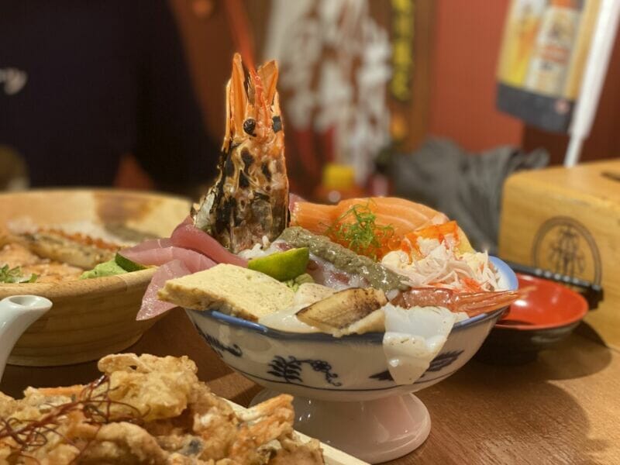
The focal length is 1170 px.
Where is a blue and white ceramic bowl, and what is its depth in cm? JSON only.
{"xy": [335, 355], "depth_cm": 55.7}
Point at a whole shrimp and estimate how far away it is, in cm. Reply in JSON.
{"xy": [248, 163], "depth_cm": 64.5}
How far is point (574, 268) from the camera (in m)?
0.81
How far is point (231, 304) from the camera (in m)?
0.57
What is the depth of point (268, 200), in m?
0.65
